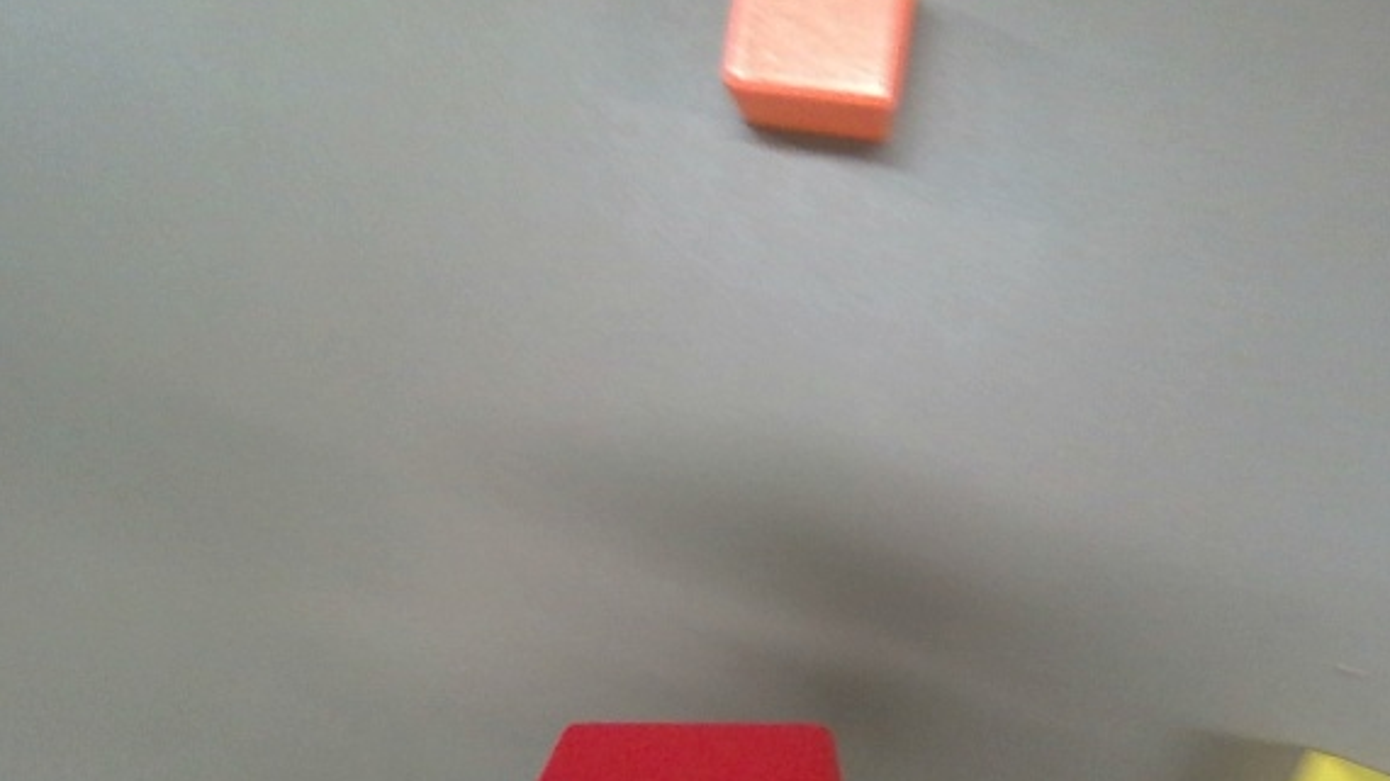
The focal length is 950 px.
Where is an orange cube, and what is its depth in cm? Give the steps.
Pixel: (821, 18)
Opposite edges: (732, 10), (908, 35)
Span in the image = sqrt((908 - 732)^2 + (35 - 10)^2) = 178 px
Actual span: about 5.0 cm
Depth = focal length * actual span / span in the image = 950 * 5.0 / 178 = 26.7 cm
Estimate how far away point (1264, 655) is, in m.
0.33
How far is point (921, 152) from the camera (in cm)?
31.2
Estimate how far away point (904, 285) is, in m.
0.32
